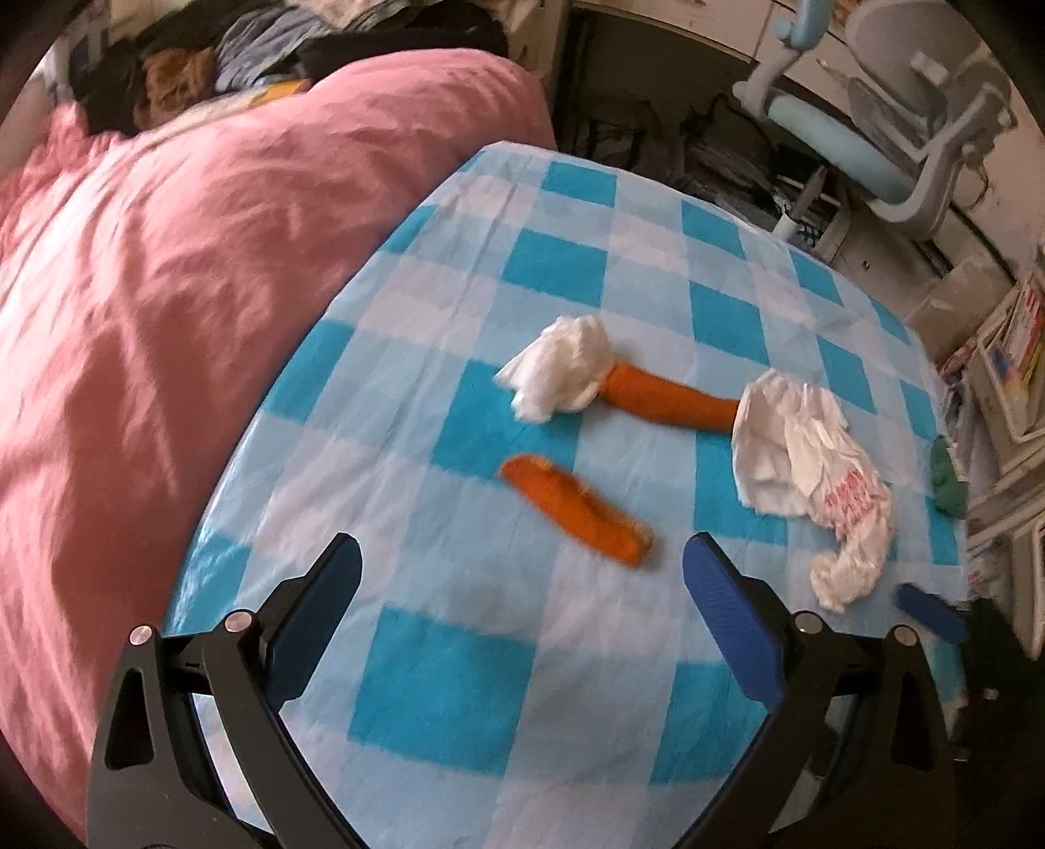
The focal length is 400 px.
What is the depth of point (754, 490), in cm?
16.2
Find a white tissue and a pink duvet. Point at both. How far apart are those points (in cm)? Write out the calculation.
White tissue: pixel (560, 373), depth ~ 16.5 cm
Pink duvet: pixel (321, 169), depth ~ 20.2 cm
Offset across the image ~ 20.8 cm
Depth offset = 20.2 - 16.5 = 3.7 cm
Total distance = sqrt(offset across the image**2 + depth offset**2) = sqrt(20.8**2 + 3.7**2) = 21.1 cm
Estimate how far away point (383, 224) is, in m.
0.218
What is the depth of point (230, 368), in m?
0.147
